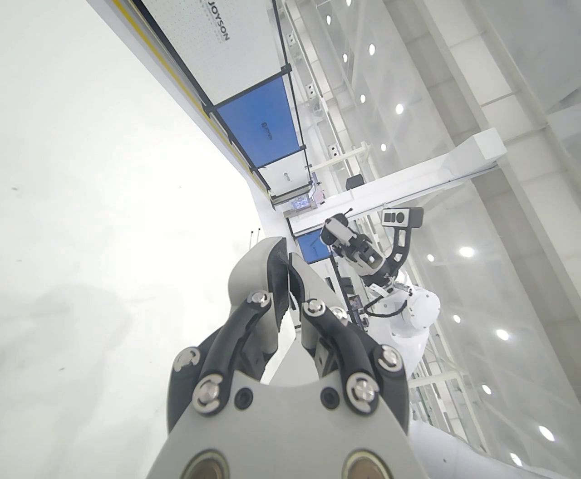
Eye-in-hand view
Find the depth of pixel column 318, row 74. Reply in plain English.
Pixel column 318, row 74 sits about 4.60m away.

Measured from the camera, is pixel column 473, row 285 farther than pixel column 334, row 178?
No

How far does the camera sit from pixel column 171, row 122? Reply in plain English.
0.36m, roughly.

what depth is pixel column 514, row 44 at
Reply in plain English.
Pixel column 514, row 44 sits about 2.27m away.

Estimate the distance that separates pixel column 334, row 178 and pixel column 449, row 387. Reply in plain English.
Somewhere around 4.92m.

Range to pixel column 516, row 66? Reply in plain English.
Around 2.31m.

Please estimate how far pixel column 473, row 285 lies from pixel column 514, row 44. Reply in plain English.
It comes to 3.10m.

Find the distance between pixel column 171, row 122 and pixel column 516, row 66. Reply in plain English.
Just about 3.90m.

